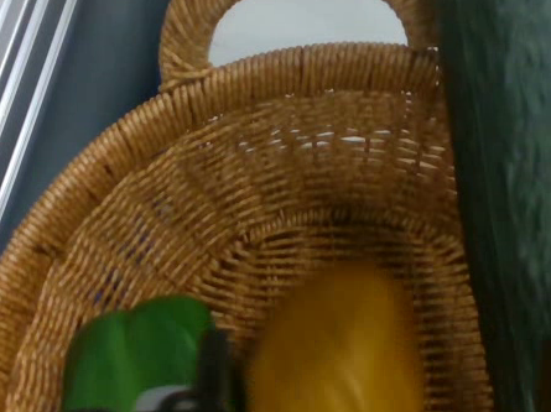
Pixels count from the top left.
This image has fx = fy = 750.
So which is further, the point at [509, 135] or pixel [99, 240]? Pixel [99, 240].
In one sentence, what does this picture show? It shows a close view into a wicker basket holding green and orange-yellow items, with a long dark green object at the right.
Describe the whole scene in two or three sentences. A brown wicker basket with a looped handle sits on a dark grey surface, with a shiny green item and a blurry orange-yellow item in its lower part. A long dark green object runs down the right side of the view, very close to the camera. Pale metallic strips are visible in the upper left corner.
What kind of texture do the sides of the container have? A woven wicker texture
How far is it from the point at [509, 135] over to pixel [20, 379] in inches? 8 inches.
